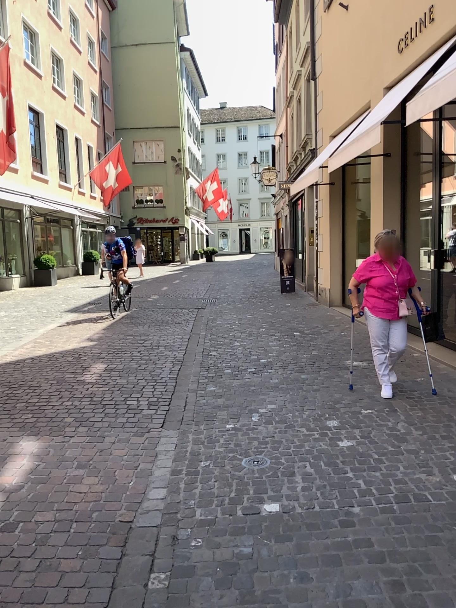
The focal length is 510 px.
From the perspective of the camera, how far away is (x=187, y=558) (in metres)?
2.45

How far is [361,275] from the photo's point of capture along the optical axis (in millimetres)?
4648

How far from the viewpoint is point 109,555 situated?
8.12 feet

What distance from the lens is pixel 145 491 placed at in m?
3.10

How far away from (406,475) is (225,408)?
1798mm

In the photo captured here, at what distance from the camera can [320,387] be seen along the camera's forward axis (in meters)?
4.96

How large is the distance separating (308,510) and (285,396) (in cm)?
197

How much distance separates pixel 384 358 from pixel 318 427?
1.11 meters

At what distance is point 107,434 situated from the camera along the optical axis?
395 centimetres

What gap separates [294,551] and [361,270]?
2.82 metres

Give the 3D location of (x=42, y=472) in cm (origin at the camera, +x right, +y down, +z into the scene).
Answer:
(-122, 112, 331)

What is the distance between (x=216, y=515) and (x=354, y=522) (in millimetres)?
743

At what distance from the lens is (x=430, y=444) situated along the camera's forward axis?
3533 millimetres

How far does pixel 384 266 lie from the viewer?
460 cm

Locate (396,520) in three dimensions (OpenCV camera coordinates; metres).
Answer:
(0.88, 1.14, 2.65)

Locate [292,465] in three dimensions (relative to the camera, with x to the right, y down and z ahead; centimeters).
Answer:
(42, 108, 335)

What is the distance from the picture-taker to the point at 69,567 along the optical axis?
2.38 meters

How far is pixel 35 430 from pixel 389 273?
10.8 ft
